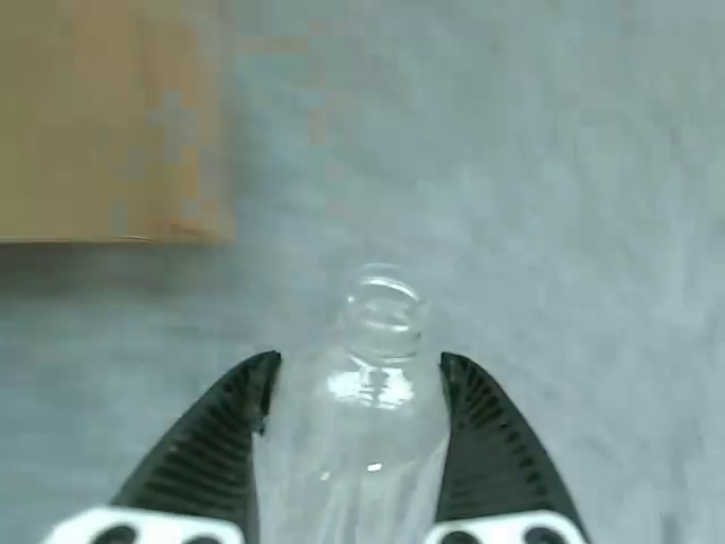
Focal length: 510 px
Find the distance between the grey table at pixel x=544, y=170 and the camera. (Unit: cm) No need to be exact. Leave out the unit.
25
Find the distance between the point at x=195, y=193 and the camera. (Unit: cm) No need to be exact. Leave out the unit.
23
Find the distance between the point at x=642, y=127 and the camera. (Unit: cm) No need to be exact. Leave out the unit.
25
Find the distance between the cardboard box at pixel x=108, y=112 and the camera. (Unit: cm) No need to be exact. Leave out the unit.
22
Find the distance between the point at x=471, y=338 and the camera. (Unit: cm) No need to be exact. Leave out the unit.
24
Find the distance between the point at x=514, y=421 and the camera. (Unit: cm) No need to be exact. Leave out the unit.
10
